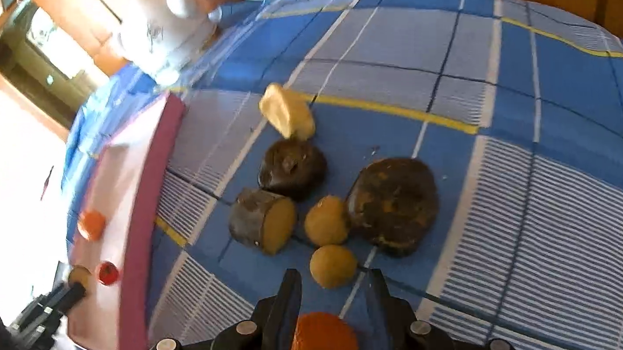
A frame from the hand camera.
Does the small yellow-brown fruit @ (334, 265) stretch wider than 0.01 m?
1) No
2) Yes
2)
Of the small red tomato @ (108, 275) and the small yellow-brown fruit @ (334, 265), which has the smaller depth?
1) the small red tomato
2) the small yellow-brown fruit
2)
